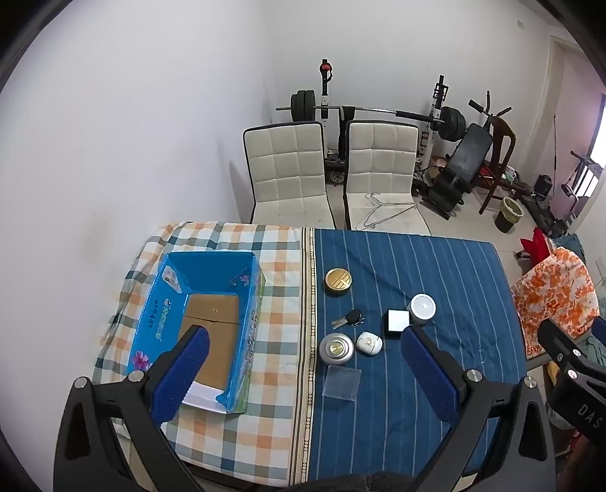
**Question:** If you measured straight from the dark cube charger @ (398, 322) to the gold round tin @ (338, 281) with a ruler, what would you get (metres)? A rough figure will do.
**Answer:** 0.17 metres

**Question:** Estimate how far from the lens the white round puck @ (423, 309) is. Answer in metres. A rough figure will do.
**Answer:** 0.48 metres

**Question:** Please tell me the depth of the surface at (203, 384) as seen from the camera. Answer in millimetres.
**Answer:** 421 millimetres

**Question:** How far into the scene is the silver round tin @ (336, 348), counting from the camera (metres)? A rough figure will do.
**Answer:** 0.43 metres

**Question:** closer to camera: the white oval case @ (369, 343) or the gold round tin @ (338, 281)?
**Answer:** The white oval case

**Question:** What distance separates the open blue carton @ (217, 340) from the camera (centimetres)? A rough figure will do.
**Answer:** 49 centimetres

